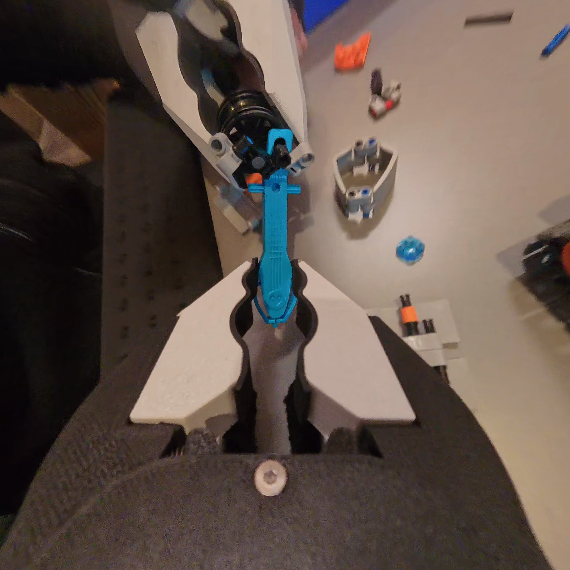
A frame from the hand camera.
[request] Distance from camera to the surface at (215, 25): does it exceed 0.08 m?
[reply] Yep.
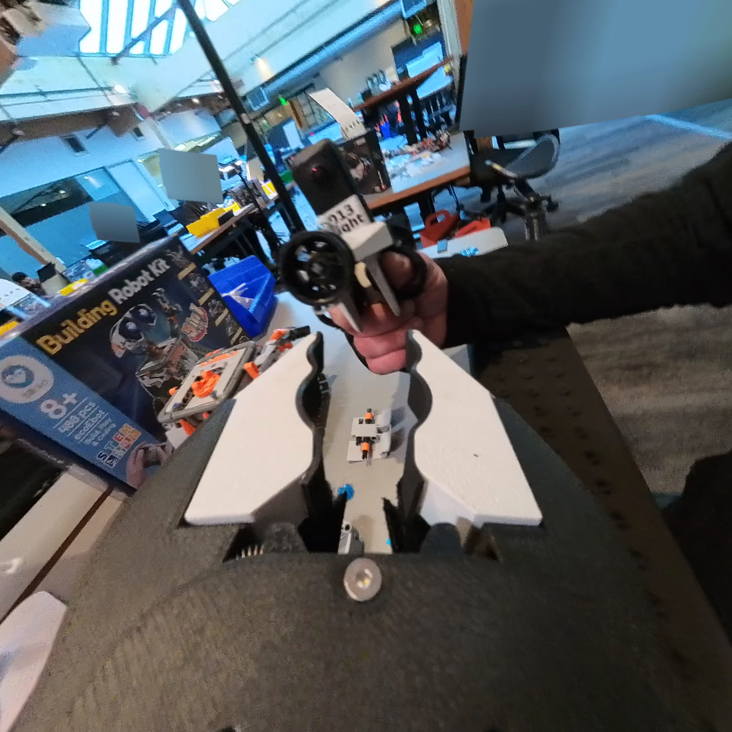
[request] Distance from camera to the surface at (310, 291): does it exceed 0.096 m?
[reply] Yep.
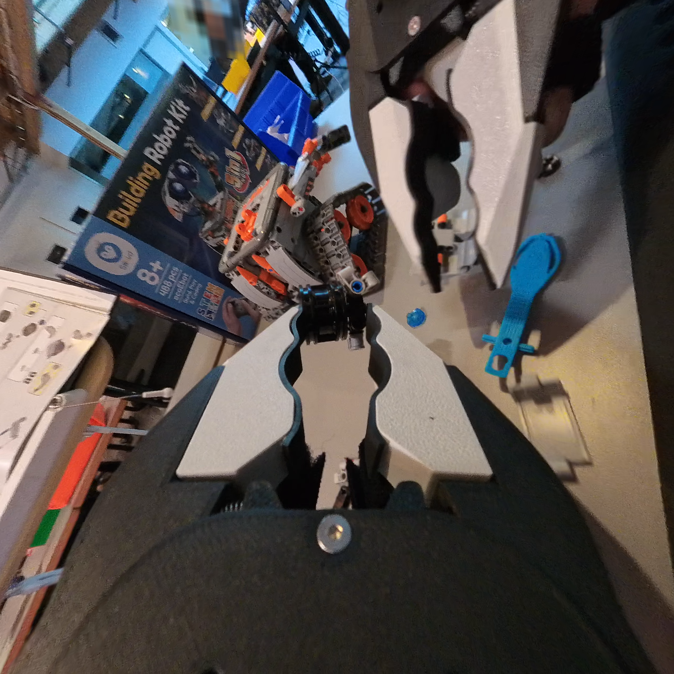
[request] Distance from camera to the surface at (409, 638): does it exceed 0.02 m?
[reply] Yep.
